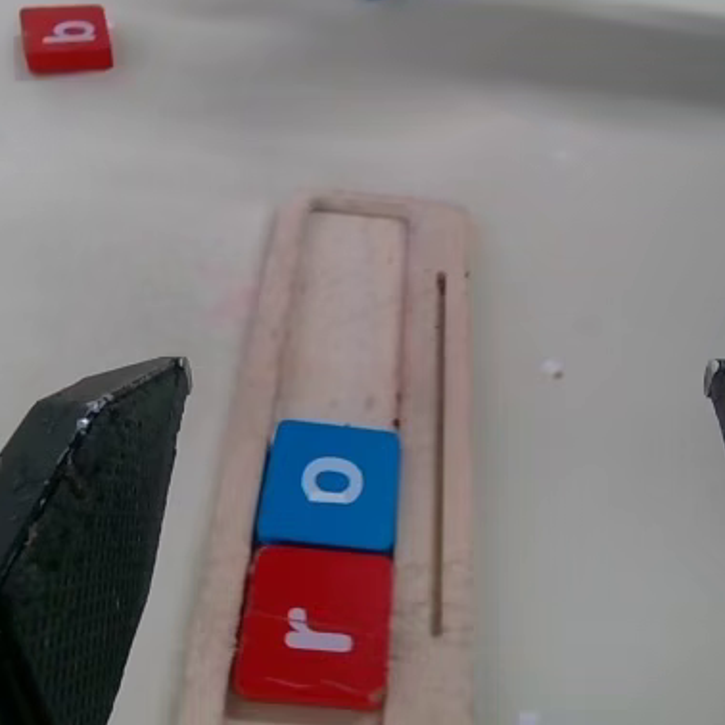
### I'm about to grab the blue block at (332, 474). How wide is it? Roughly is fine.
Around 3 cm

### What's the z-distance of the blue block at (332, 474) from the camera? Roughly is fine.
Around 18 cm

